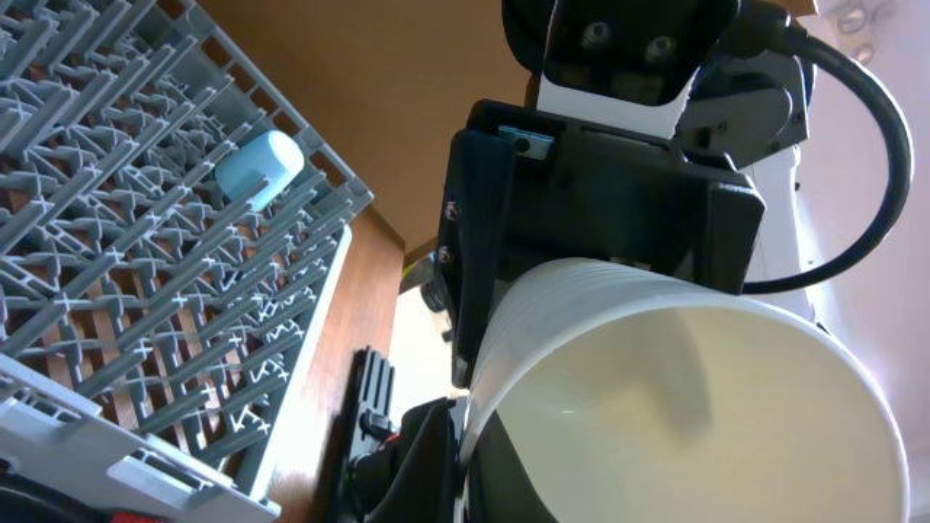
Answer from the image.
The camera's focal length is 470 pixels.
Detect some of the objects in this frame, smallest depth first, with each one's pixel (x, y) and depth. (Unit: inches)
gray dish rack: [157, 330], 16.8 in
light blue cup: [273, 154], 21.7 in

